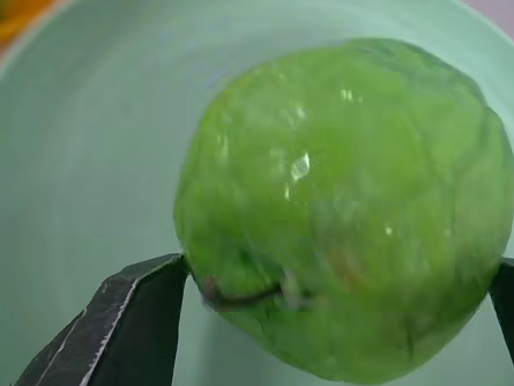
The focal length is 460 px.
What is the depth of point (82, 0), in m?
0.125
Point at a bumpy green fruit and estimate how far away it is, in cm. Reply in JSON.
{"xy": [347, 191], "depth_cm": 7.3}
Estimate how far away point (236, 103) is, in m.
0.080
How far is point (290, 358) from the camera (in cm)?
8.9
